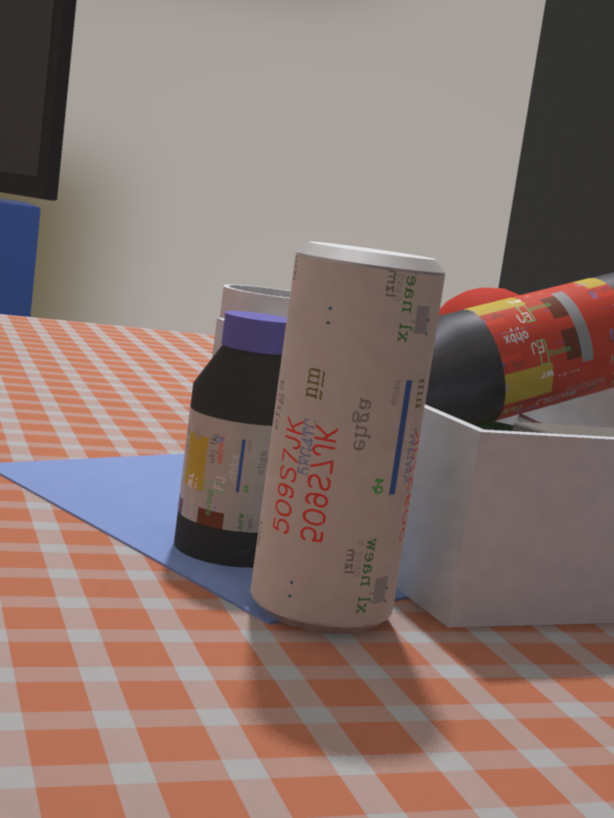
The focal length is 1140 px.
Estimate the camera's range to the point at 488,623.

Approx. 43.1 centimetres.

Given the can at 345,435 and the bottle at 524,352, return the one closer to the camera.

The can.

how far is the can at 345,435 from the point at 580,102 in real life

Approx. 511.9 centimetres.

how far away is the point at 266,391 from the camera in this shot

Approx. 45.0 centimetres.

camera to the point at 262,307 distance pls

Approx. 72.2 centimetres.

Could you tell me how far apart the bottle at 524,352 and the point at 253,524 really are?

Approx. 16.5 centimetres.

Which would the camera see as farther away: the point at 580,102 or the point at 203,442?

The point at 580,102.

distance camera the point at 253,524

Approx. 45.8 centimetres.

